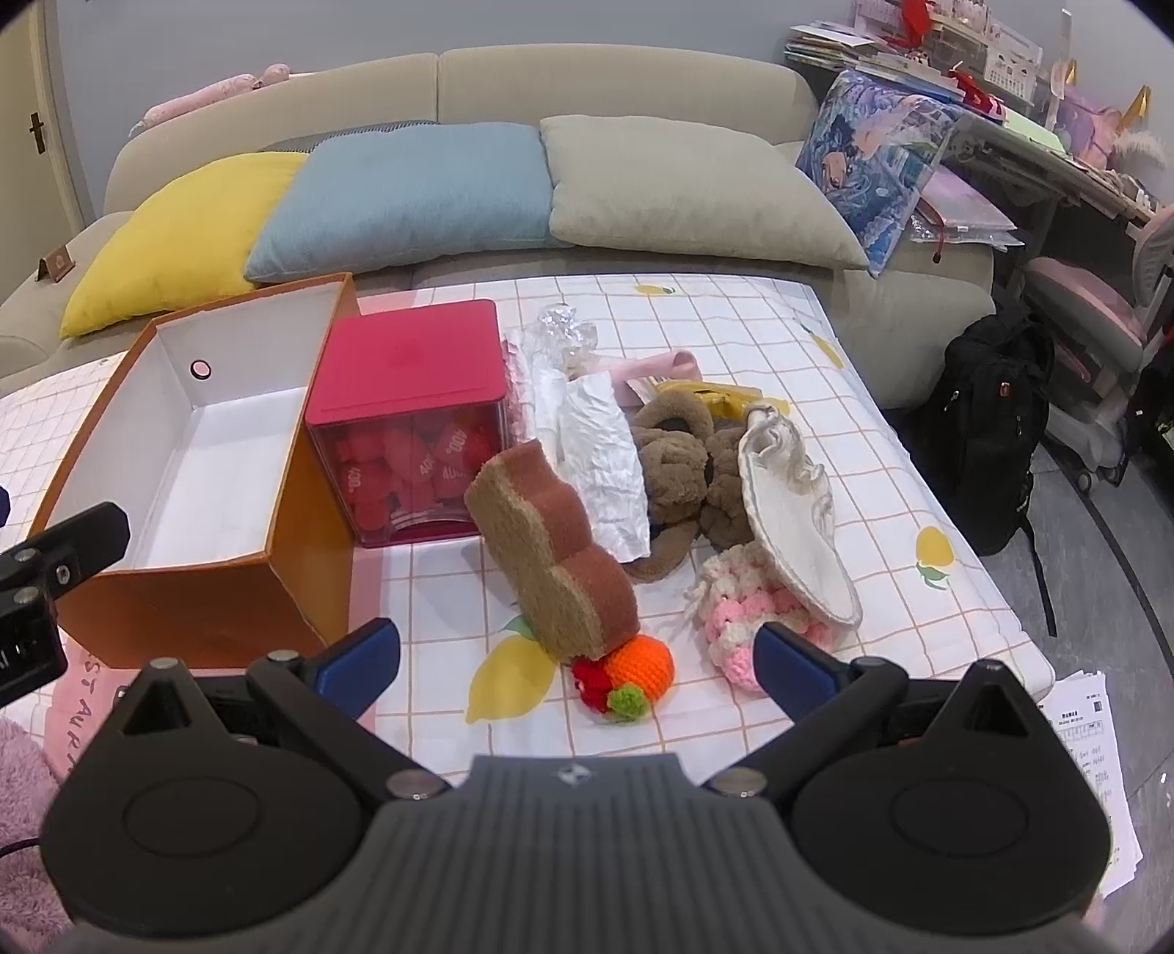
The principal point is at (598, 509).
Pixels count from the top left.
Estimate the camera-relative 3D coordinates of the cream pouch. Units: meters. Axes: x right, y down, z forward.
(0.128, 0.016, 0.315)

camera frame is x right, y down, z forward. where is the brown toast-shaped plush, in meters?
(-0.015, 0.024, 0.275)

